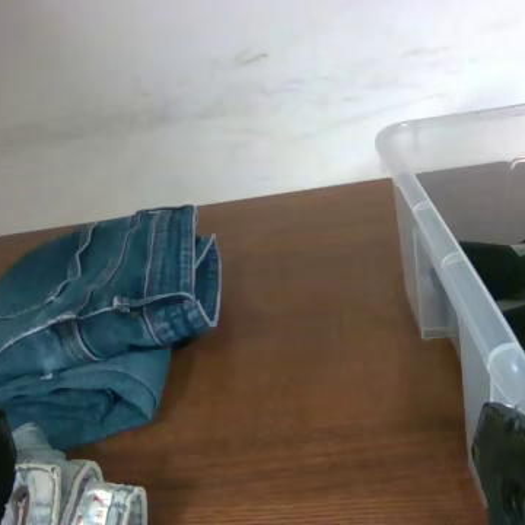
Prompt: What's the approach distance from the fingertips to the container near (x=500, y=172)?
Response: 10.8 inches

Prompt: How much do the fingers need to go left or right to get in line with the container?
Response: 7.4 inches right

